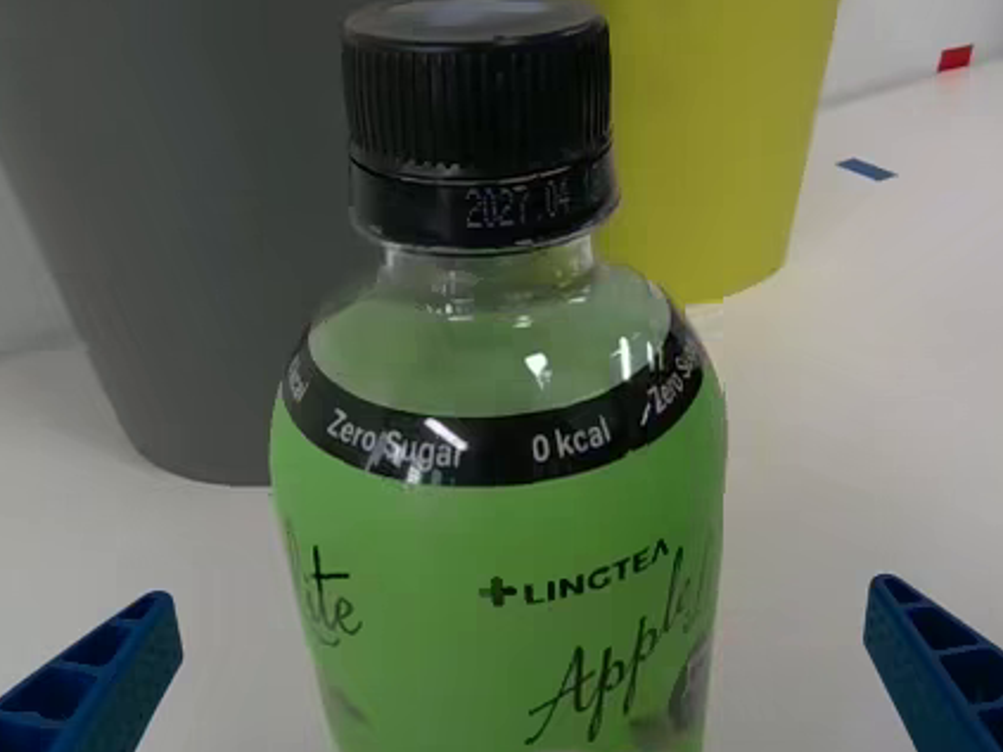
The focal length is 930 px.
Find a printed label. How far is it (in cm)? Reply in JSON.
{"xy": [534, 722], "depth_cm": 11.7}
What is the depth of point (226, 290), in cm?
30.5
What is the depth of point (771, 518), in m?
0.329
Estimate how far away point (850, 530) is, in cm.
32.2
